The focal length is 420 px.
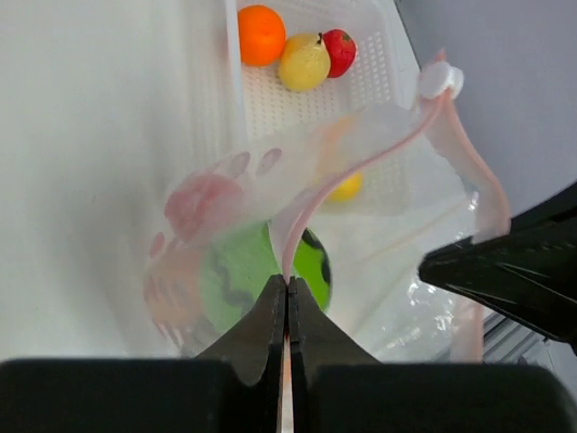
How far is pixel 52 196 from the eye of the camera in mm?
459

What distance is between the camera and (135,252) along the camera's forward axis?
488 millimetres

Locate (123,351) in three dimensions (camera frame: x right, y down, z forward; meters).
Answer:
(-0.181, 0.147, 0.459)

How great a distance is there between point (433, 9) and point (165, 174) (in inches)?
25.22

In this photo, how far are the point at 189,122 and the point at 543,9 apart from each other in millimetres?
600

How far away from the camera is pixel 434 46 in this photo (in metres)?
0.85

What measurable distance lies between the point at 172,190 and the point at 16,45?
0.23 metres

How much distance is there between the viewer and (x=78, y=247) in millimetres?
460

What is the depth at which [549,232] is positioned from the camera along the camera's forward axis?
0.630ft

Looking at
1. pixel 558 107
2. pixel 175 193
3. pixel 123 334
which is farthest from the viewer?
pixel 558 107

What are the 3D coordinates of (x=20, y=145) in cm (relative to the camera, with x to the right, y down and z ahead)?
(-28.6, -7.5, 45.4)

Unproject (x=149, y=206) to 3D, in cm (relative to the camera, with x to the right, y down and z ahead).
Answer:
(-16.6, -1.1, 50.7)

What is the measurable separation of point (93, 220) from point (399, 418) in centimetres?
49.8

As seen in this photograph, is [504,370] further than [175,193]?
No

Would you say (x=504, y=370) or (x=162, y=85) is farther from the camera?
(x=162, y=85)

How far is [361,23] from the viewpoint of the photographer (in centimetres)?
66.7

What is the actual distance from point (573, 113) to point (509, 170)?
148 millimetres

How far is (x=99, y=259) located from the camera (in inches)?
18.42

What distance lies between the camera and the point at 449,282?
21.5 centimetres

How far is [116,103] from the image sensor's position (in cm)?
51.4

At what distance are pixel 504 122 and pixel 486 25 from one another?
17.6cm

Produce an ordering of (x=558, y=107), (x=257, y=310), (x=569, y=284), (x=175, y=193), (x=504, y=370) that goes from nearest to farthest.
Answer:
(x=504, y=370) → (x=257, y=310) → (x=569, y=284) → (x=175, y=193) → (x=558, y=107)

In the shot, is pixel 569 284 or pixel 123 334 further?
pixel 123 334
